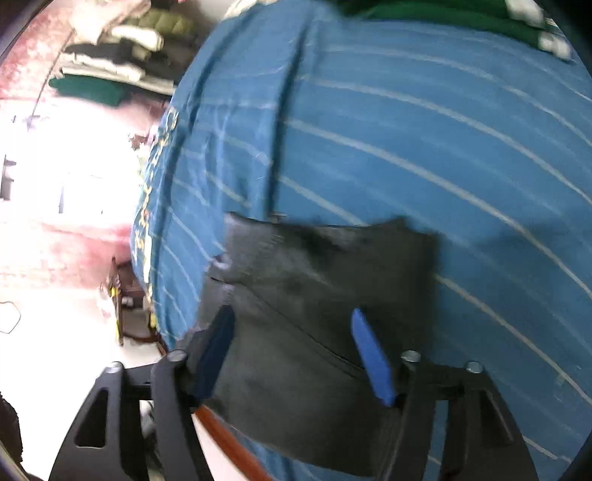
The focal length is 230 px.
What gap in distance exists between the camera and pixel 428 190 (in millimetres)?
128

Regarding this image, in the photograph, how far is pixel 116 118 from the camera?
3.192ft

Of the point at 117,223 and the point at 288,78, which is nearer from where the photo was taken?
the point at 288,78

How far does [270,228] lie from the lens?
0.179 meters

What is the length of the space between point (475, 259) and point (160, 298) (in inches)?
18.30

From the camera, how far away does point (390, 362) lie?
7.2cm

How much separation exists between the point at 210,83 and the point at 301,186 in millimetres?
341

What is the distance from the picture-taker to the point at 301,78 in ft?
0.678

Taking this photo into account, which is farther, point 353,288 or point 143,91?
point 143,91

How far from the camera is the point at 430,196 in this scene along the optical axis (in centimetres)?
12.7

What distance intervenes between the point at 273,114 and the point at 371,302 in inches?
8.16

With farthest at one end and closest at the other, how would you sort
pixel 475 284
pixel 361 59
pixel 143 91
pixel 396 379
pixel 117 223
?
1. pixel 117 223
2. pixel 143 91
3. pixel 361 59
4. pixel 475 284
5. pixel 396 379

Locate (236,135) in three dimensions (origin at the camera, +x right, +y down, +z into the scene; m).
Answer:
(-0.073, -0.129, 0.258)

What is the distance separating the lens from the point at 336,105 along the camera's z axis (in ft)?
0.580

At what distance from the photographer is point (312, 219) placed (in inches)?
7.16

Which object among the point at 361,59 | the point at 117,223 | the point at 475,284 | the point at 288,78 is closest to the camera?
the point at 475,284

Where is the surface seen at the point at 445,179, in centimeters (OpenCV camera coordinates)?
(9.5, -4.0, 12.1)

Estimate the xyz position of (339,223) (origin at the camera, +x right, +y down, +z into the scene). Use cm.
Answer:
(3.2, -1.3, 16.7)

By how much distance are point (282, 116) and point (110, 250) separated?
1.914 metres

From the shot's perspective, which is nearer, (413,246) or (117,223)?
(413,246)

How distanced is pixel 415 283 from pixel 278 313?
0.097 m

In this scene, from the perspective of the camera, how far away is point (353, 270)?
0.467 ft

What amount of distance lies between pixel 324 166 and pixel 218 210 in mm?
142
